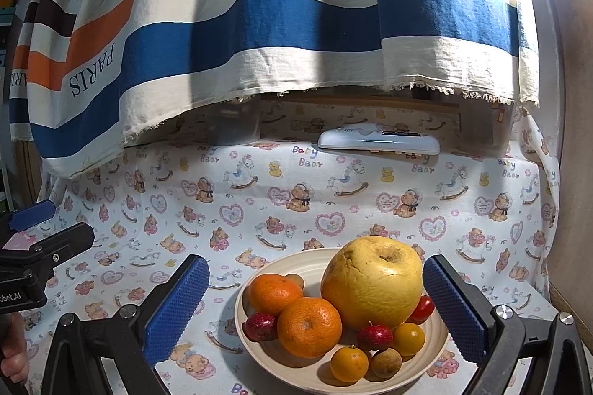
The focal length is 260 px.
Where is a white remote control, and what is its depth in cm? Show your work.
Location: (362, 138)
Edges: (321, 134), (438, 142)
Size in pixels = √((438 − 321)² + (142 − 134)²) = 117 px
Physical size ≈ 13.4 cm
Depth = focal length × physical size ÷ size in pixels = 260 × 13.4 ÷ 117 = 29.8 cm
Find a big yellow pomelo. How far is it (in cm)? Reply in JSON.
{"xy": [371, 282], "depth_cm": 17.7}
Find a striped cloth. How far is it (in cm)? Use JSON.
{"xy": [161, 10], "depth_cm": 19.3}
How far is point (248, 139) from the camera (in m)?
0.334
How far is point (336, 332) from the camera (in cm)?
16.5
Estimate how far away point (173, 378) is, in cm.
13.4
